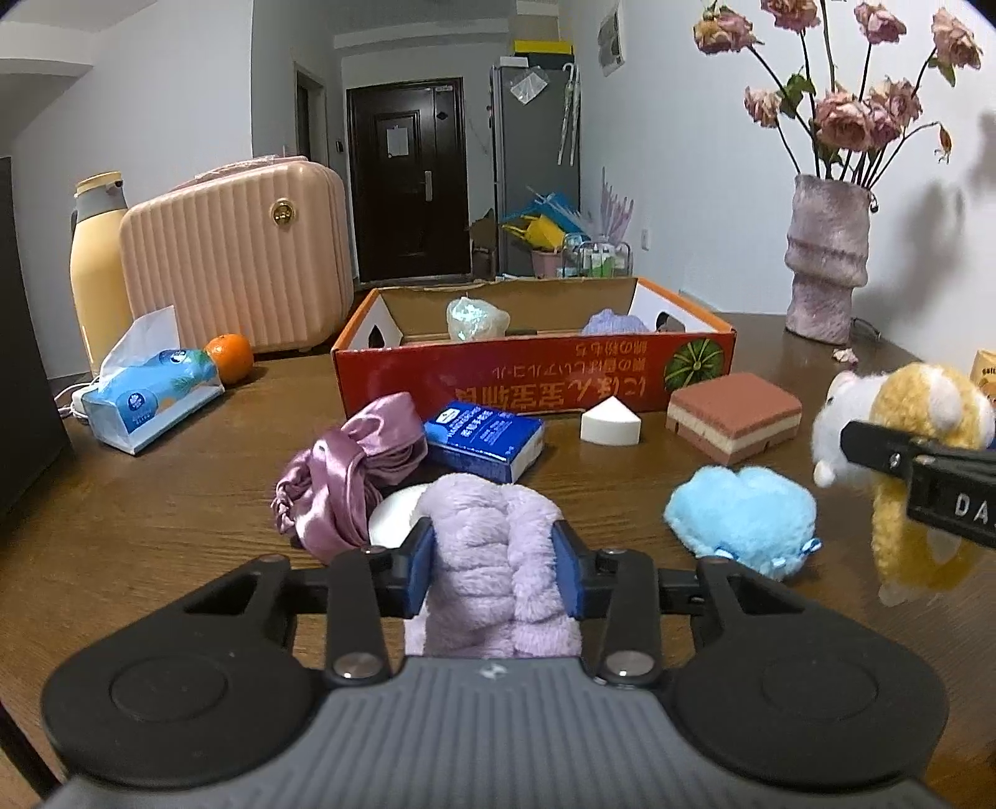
[request] If the white round sponge at (392, 519) tows the layered brown sponge at (734, 416) behind it, which way is the pair heading in the image, right or left?
[reply] left
[request] A cursor meant for the blue plush was placed on the fluffy lilac headband by mistake. Which direction, as seen in this photo, corrects it: left or right?
[reply] right
[request] Which would a vertical shutter slit moving right-to-left across the frame expose last, the blue plush or the fluffy lilac headband?
[reply] the fluffy lilac headband
[request] If the layered brown sponge at (734, 416) were picked up and set down right beside the pale wad, would it have moved mostly away from the camera or toward the camera?
[reply] away from the camera
